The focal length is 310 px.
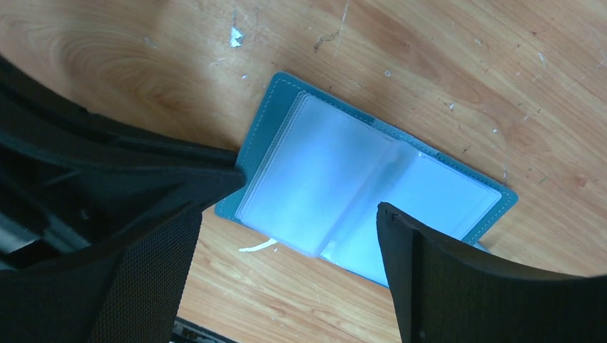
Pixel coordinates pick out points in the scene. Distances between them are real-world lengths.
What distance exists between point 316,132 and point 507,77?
0.336ft

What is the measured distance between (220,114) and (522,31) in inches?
6.30

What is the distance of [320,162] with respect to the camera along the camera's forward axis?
0.175m

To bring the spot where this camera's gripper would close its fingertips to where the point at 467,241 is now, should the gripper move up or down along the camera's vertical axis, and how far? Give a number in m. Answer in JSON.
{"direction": "down", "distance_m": 0.027}

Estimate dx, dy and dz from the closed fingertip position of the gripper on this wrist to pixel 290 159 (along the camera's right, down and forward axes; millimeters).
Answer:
(0, -25, 27)

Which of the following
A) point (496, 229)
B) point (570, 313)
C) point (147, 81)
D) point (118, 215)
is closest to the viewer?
point (570, 313)

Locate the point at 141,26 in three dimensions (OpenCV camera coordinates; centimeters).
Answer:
(-8.3, -7.5, 15.9)

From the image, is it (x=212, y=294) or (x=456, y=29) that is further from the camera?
(x=212, y=294)

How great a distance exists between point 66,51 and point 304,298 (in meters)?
0.223

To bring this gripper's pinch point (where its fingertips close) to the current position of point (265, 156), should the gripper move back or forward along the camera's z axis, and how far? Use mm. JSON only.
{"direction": "forward", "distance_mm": 28}

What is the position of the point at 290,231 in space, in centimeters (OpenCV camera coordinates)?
(-0.7, 4.0, 19.7)

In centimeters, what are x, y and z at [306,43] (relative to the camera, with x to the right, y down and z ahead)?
(0.3, -6.5, 15.7)

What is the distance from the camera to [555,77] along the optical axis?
156 millimetres

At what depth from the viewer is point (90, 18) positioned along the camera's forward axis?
0.159 meters

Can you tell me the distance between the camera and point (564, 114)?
0.164 m

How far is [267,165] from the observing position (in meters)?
0.180

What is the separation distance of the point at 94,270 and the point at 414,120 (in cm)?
15.8

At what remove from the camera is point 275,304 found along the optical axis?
0.243 metres

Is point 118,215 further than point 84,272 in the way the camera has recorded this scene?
Yes

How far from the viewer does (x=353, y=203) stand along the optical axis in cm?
18.6

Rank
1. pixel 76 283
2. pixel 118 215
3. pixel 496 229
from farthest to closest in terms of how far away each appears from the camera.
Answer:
pixel 496 229, pixel 118 215, pixel 76 283

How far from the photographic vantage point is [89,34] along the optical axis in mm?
163

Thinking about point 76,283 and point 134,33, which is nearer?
point 76,283

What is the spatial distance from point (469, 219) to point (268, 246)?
0.133m

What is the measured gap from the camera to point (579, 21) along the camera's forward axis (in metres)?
0.144

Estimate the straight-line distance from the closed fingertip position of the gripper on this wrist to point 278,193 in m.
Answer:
0.038

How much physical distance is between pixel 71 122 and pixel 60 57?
0.074m
